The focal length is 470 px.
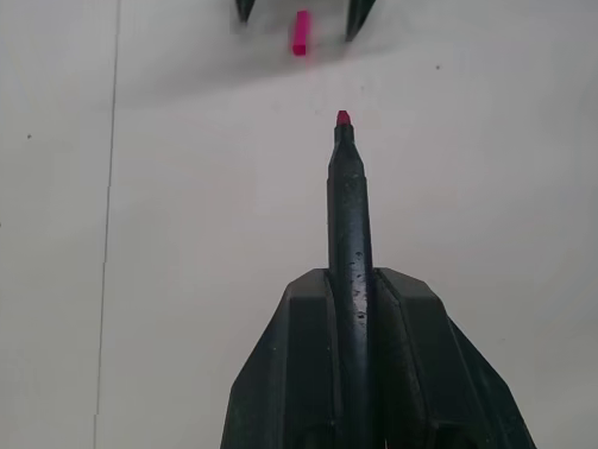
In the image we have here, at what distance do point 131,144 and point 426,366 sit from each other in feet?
0.96

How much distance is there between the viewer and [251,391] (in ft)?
0.22

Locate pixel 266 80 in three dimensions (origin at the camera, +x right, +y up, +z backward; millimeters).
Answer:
(-20, 92, -302)

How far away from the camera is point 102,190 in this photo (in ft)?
1.01

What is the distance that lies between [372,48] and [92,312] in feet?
0.76

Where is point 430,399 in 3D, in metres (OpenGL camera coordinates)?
(0.017, -0.023, -0.060)

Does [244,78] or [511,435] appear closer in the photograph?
[511,435]

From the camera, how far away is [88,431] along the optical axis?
249 mm

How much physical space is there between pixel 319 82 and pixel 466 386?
0.830 ft

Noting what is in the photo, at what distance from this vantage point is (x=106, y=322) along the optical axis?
10.66 inches

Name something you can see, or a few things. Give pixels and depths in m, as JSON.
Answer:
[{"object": "black marker", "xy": [348, 184], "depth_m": 0.103}]

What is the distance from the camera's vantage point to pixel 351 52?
0.29 meters

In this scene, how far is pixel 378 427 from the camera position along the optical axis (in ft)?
0.24

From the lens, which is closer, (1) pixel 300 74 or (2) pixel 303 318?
(2) pixel 303 318

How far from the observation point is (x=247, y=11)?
0.30 m

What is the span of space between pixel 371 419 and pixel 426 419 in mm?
17

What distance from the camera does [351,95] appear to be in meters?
0.28

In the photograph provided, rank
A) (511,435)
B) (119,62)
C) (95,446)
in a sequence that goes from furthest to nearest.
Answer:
1. (119,62)
2. (95,446)
3. (511,435)
